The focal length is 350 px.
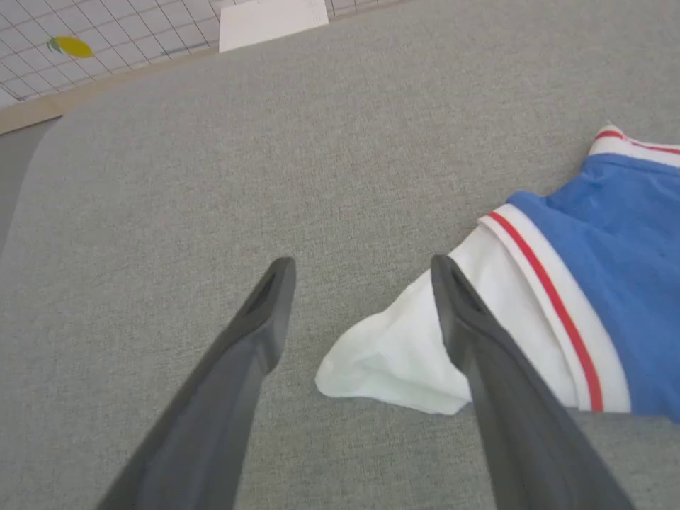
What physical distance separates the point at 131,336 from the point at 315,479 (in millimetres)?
136

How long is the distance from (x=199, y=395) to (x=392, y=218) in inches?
6.12

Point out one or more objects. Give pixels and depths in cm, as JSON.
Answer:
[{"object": "white sleeve", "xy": [394, 354], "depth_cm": 15.8}]

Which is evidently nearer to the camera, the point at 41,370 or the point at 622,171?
the point at 622,171

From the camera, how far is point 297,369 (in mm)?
183

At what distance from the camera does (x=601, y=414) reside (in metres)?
0.151

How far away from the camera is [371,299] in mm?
188

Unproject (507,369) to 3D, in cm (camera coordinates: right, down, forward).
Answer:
(3.4, 2.4, 7.0)

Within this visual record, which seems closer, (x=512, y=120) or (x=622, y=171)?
(x=622, y=171)

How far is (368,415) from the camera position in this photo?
0.556 feet

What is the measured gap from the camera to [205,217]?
231mm

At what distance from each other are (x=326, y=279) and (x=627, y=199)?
17.0cm

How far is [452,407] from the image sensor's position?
161mm

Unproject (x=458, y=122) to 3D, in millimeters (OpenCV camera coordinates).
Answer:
(77, -87, 218)

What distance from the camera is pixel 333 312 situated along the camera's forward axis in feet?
0.622

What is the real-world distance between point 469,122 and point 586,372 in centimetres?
15.6

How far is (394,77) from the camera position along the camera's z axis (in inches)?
9.70
